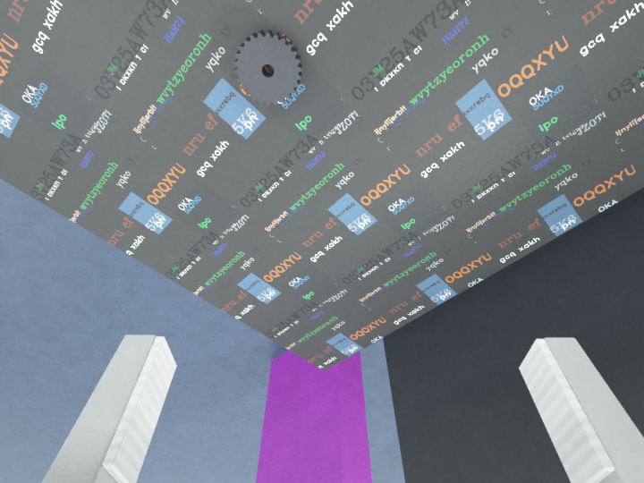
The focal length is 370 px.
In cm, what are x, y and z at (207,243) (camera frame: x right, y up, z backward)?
(-12.5, -0.2, -40.5)

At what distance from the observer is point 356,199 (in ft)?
1.215

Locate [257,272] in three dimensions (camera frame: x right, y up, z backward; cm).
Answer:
(-7.5, -3.6, -43.0)

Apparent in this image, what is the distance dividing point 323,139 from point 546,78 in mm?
188

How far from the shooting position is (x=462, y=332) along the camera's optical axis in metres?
0.635

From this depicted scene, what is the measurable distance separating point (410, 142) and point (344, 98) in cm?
7.2

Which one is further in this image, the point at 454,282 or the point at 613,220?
the point at 613,220

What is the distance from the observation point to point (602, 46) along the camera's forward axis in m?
0.287

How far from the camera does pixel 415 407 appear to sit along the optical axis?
2.024ft

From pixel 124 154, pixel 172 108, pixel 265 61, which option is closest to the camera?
pixel 265 61

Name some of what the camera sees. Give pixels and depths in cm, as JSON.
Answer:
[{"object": "gear", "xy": [273, 55], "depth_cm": 27.9}]

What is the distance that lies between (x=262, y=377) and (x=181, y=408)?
0.565 metres

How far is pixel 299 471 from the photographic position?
4.080 feet

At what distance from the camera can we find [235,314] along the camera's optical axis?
0.474 m

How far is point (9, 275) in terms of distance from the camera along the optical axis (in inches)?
57.14

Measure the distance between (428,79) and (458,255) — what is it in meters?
0.196

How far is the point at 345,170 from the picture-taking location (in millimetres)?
351

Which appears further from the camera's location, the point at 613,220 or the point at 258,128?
the point at 613,220
